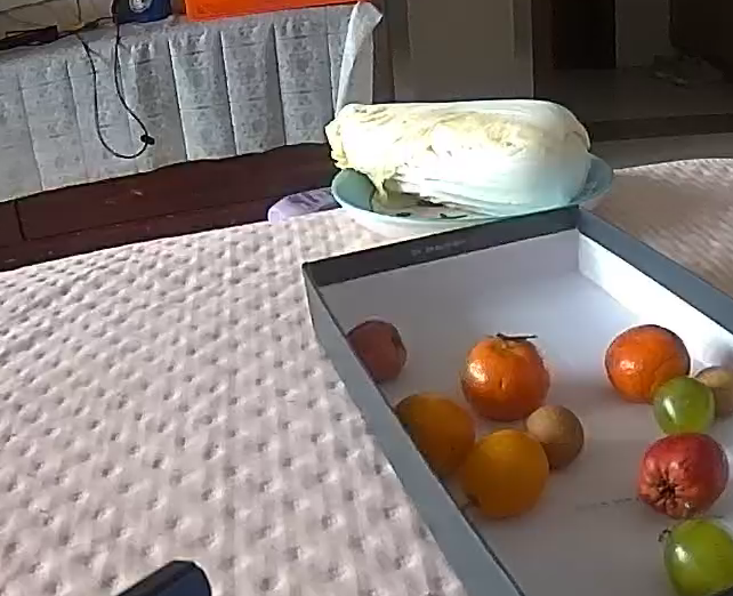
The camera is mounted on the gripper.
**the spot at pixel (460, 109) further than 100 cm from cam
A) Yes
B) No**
B

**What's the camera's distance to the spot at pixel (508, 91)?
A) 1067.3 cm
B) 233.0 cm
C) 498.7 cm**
B

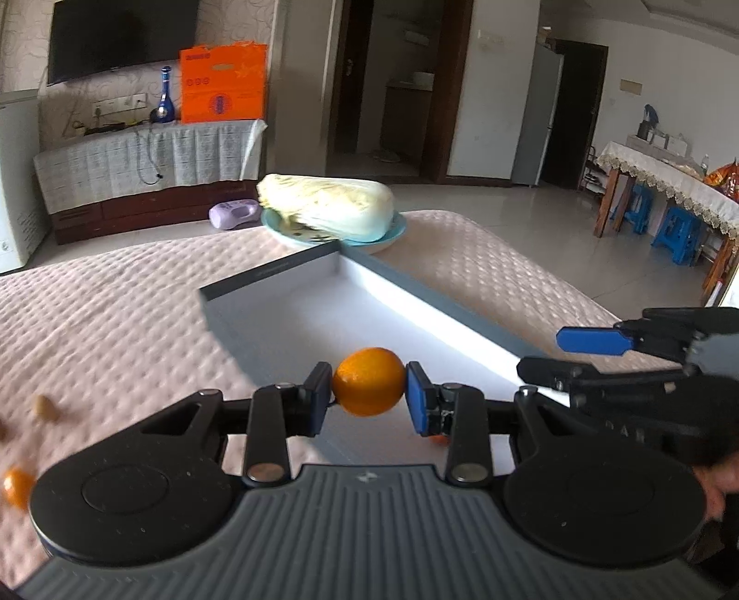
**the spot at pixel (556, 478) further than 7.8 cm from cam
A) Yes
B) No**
B

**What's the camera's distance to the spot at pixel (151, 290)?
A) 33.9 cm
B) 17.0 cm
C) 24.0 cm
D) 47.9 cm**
A

